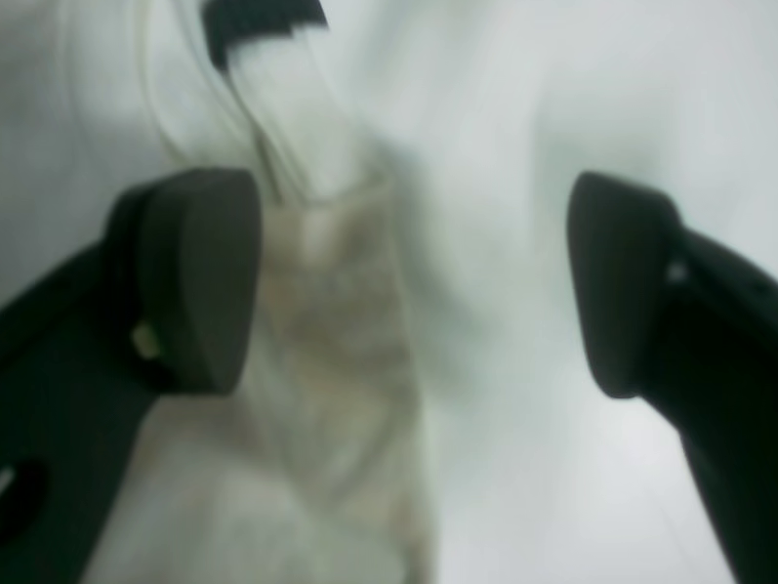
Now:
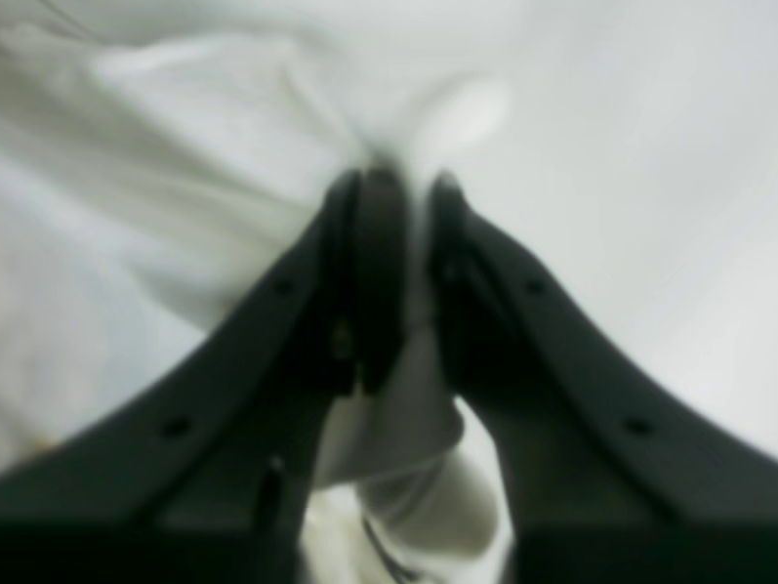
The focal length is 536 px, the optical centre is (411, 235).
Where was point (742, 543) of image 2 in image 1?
on the gripper
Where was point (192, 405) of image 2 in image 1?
on the gripper
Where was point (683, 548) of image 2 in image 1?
on the gripper
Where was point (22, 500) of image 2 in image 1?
on the gripper
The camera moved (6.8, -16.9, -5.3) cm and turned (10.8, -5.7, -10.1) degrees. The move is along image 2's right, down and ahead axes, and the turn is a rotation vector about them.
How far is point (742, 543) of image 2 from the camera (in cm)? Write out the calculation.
Same point in image 1: it moves with the camera, so can't triangulate
Depth: about 3.9 cm
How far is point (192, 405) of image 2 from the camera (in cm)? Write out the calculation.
Same point in image 1: it moves with the camera, so can't triangulate
Depth: about 6.1 cm
